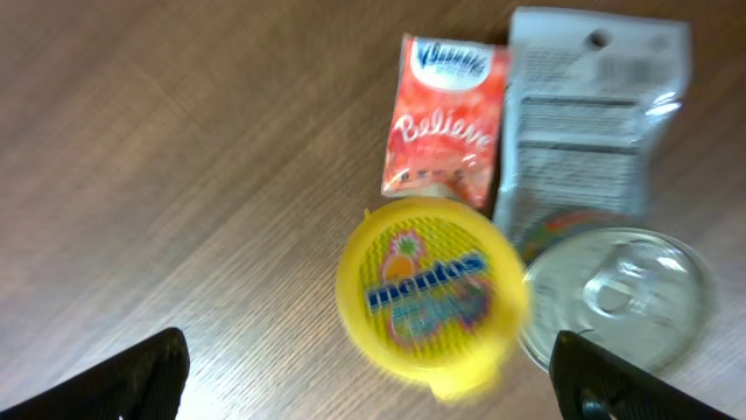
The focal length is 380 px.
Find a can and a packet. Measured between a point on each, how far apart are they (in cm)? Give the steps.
Can: at (618, 281), depth ≈ 15.6 cm
Packet: at (441, 149), depth ≈ 17.0 cm
Gap across the image ≈ 9.2 cm
Depth gap = 17.0 - 15.6 = 1.4 cm
Total distance = sqrt(gap across the image^2 + depth gap^2) = sqrt(9.2^2 + 1.4^2) = 9.3 cm
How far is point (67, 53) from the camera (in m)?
0.220
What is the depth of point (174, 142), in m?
0.215
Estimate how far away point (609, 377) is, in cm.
7.2
